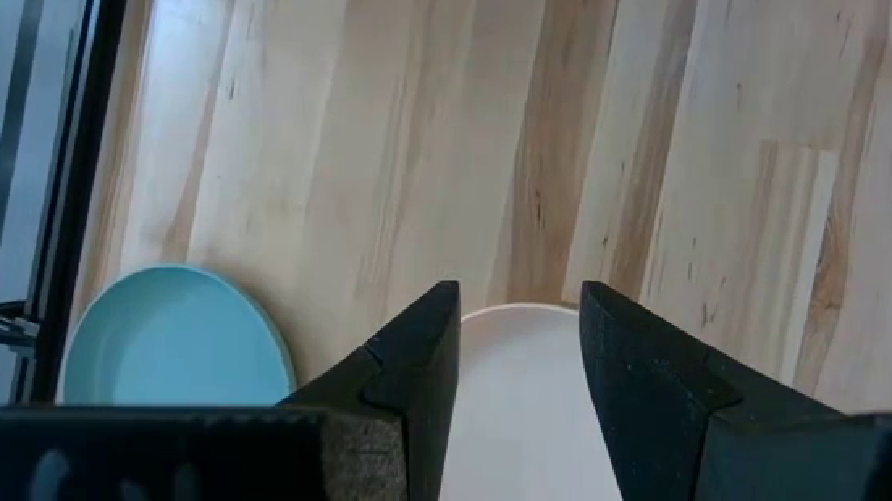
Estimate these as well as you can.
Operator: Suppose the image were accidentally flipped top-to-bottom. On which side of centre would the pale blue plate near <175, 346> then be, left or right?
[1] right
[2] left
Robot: 2
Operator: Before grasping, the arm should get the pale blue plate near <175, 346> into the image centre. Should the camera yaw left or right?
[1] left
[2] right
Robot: 1
